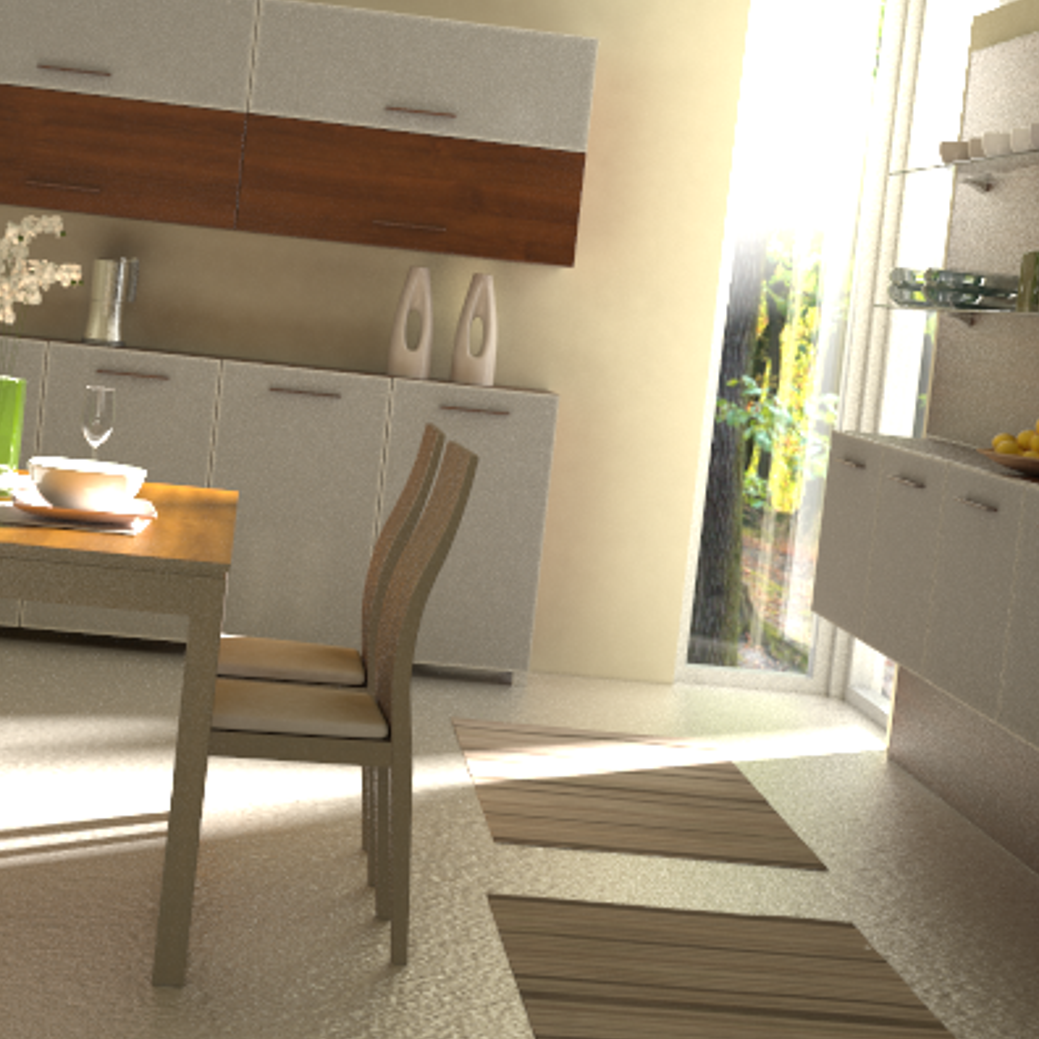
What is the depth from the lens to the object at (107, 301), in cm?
796.3
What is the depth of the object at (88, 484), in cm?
466.6
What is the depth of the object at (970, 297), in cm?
652.5
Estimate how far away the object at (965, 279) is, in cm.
652.3
